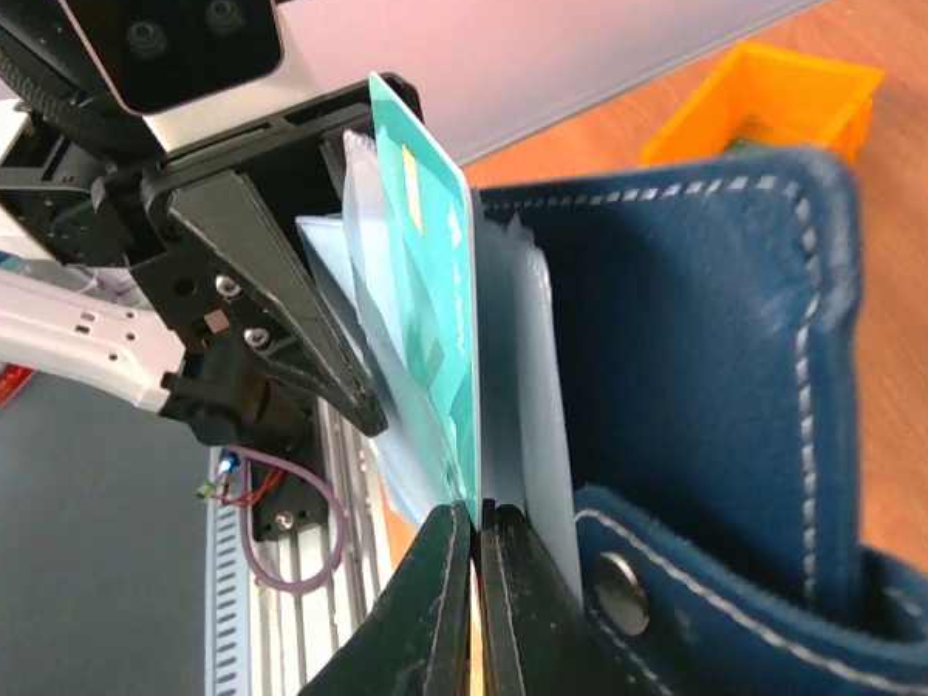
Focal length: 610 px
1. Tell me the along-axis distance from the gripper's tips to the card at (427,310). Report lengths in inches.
0.9 in
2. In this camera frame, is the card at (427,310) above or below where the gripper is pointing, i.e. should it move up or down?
Up
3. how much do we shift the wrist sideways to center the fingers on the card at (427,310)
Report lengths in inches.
0.3 in left
